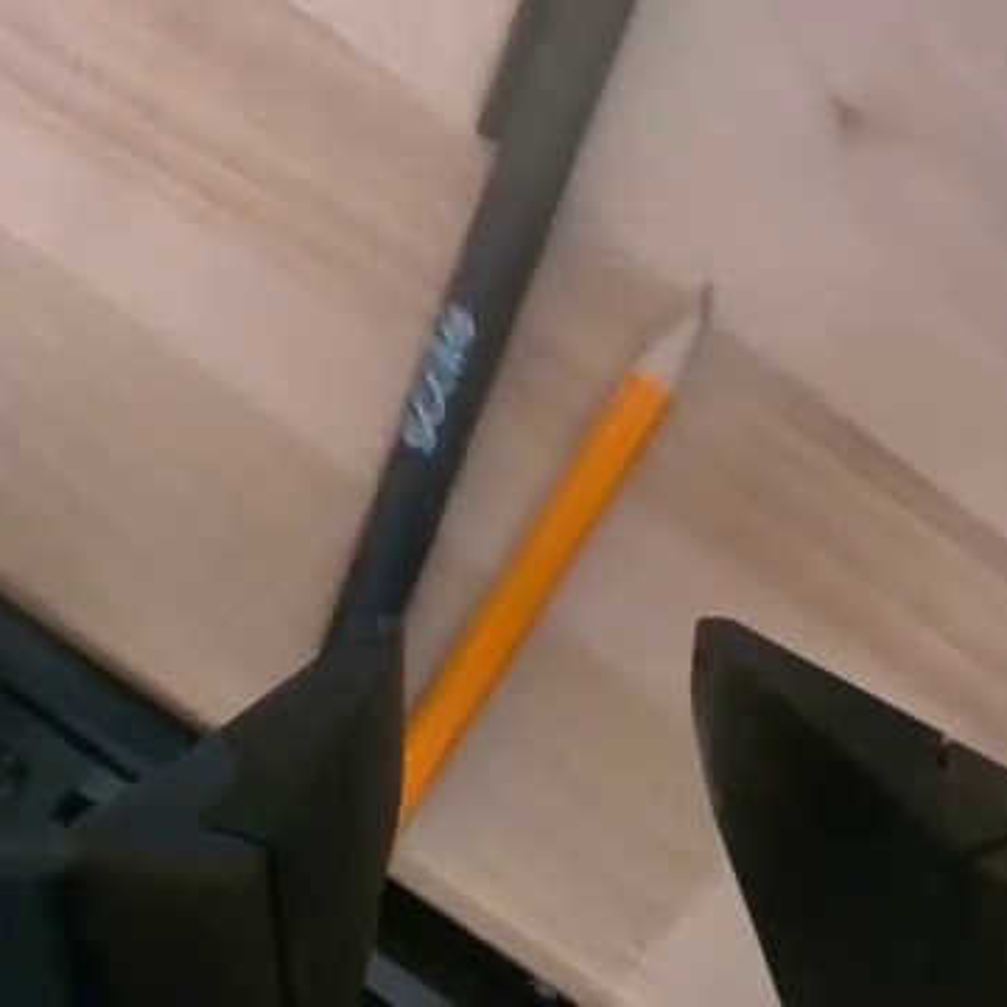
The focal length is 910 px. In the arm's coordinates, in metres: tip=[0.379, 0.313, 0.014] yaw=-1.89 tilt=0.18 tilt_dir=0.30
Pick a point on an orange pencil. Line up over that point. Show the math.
Orange pencil: at (535, 572)
Spot straight below the gripper: (552, 616)
Gap right in the picture: about -0.002 m
Gap up in the picture: about 0.007 m
Picture right, in the arm's axes = (cos(yaw), sin(yaw)) = (cos(-1.89), sin(-1.89)) = (-0.314, -0.949)
Picture up, in the arm's axes = (-sin(yaw), cos(yaw)) = (0.949, -0.314)
Move = gap right * picture right + gap up * picture up = -0.002 * (-0.314, -0.949) + 0.007 * (0.949, -0.314) = (0.007, 0.000) m
Target = tip + move = (0.379, 0.313) + (0.007, 0.000) = (0.386, 0.313) m
Length of the move = sqrt(0.007^2 + 0.000^2) = 0.007 m
Already lined up (within 0.02 m)? 0.007 < 0.02, so yes
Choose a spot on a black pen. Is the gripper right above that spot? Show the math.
Black pen: at (454, 365)
Spot straight below the gripper: (552, 616)
Gap right in the picture: about -0.013 m
Gap up in the picture: about 0.034 m
Picture right, in the arm's axes = (cos(yaw), sin(yaw)) = (cos(-1.89), sin(-1.89)) = (-0.314, -0.949)
Picture up, in the arm's axes = (-sin(yaw), cos(yaw)) = (0.949, -0.314)
Move = gap right * picture right + gap up * picture up = -0.013 * (-0.314, -0.949) + 0.034 * (0.949, -0.314) = (0.036, 0.002) m
Target = tip + move = (0.379, 0.313) + (0.036, 0.002) = (0.415, 0.315) m
Length of the move = sqrt(0.036^2 + 0.002^2) = 0.036 m
Lined up (within 0.02 m)? 0.036 >= 0.02, so no
